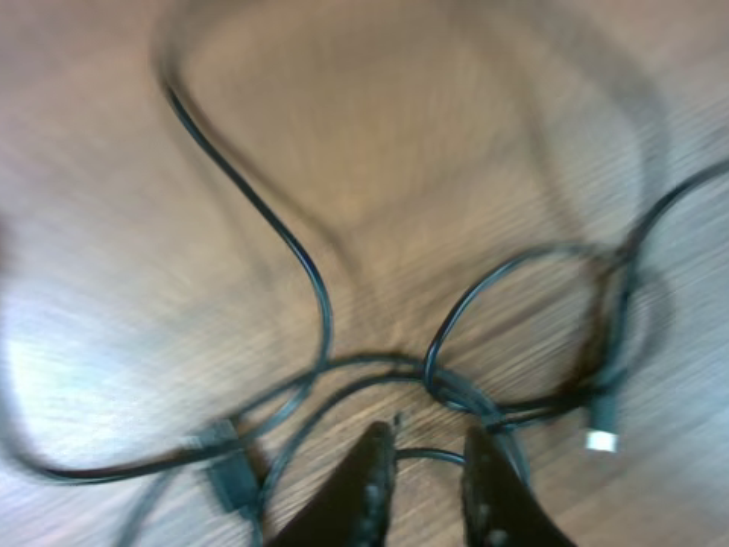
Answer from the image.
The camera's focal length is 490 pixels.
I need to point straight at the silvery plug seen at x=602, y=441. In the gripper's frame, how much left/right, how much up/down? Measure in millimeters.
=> Right: 62 mm, down: 60 mm
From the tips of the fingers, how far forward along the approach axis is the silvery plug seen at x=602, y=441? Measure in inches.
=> 2.5 in
